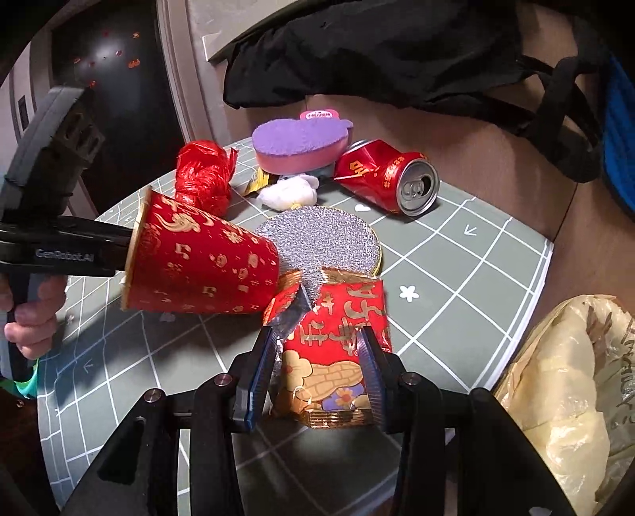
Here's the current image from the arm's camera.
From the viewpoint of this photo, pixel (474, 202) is 21.5 cm away.
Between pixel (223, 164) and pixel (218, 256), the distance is 16.3 cm.
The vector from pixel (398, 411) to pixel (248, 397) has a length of 4.8 cm.
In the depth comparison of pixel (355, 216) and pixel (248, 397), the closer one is pixel (248, 397).
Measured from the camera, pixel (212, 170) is 22.3 cm away.
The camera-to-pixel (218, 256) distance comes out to 11.2 cm.
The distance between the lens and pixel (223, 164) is 22.7 cm.
